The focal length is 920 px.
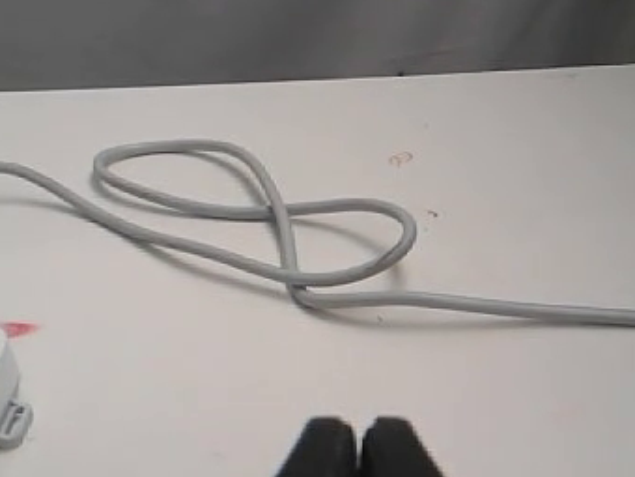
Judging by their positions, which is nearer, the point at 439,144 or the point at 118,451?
the point at 118,451

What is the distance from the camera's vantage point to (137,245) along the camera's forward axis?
0.497m

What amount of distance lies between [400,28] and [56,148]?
0.452m

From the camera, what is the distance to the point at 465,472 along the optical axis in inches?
13.59

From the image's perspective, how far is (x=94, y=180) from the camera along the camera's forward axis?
56.4 centimetres

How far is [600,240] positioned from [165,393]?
0.238 meters

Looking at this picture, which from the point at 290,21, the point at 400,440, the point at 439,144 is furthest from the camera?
the point at 290,21

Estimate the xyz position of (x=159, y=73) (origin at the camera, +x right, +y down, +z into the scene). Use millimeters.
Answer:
(-163, -170, 967)

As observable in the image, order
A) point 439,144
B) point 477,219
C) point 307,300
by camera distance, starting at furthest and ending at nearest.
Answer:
1. point 439,144
2. point 477,219
3. point 307,300

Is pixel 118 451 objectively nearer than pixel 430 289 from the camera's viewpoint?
Yes

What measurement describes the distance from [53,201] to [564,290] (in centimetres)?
29.8

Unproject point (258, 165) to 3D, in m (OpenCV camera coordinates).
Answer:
(-0.035, -0.043, 0.550)

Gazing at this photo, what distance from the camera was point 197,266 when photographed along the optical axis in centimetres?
47.8

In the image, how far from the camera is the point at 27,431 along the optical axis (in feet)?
1.241

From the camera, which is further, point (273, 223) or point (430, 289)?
point (273, 223)

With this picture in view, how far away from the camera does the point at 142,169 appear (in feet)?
1.892

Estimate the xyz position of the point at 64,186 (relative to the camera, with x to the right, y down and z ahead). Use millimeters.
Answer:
(-152, -31, 561)

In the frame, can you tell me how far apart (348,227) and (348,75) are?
0.498m

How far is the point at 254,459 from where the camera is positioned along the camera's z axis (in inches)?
14.06

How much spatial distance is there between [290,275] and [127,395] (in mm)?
99

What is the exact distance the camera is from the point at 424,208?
514mm

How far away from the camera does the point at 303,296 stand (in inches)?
17.56

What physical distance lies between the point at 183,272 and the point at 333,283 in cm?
8.3
